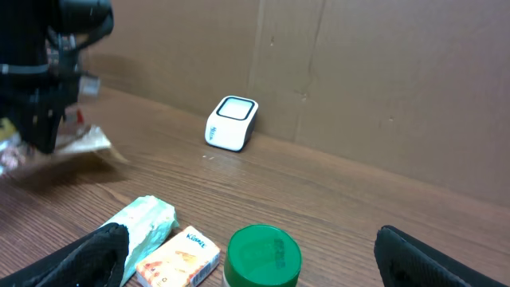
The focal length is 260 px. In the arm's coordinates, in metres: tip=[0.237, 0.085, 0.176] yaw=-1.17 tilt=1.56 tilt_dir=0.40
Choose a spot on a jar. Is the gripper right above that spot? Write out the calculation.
Jar: pixel (263, 259)
Where the gripper would land: below the picture
Error right in the picture: about 0.024 m
Error up in the picture: about 0.082 m
Picture right, in the arm's axes = (cos(yaw), sin(yaw)) = (cos(-1.17), sin(-1.17)) = (0.390, -0.921)
Picture up, in the arm's axes = (-sin(yaw), cos(yaw)) = (0.921, 0.390)
Move = error right * picture right + error up * picture up = 0.024 * (0.390, -0.921) + 0.082 * (0.921, 0.390) = (0.085, 0.010) m
Goal = tip + move = (0.237, 0.085) + (0.085, 0.010) = (0.322, 0.095) m
Length of the move = sqrt(0.085^2 + 0.010^2) = 0.086 m
Lined up (within 0.02 m)? 0.086 >= 0.02, so no
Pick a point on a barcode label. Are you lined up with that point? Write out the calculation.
Barcode label: pixel (208, 266)
Where the gripper would land: below the picture
Error right in the picture: about -0.024 m
Error up in the picture: about 0.122 m
Picture right, in the arm's axes = (cos(yaw), sin(yaw)) = (cos(-1.17), sin(-1.17)) = (0.390, -0.921)
Picture up, in the arm's axes = (-sin(yaw), cos(yaw)) = (0.921, 0.390)
Move = error right * picture right + error up * picture up = -0.024 * (0.390, -0.921) + 0.122 * (0.921, 0.390) = (0.103, 0.070) m
Goal = tip + move = (0.237, 0.085) + (0.103, 0.070) = (0.340, 0.155) m
Length of the move = sqrt(0.103^2 + 0.070^2) = 0.125 m
Lined up (within 0.02 m)? 0.125 >= 0.02, so no
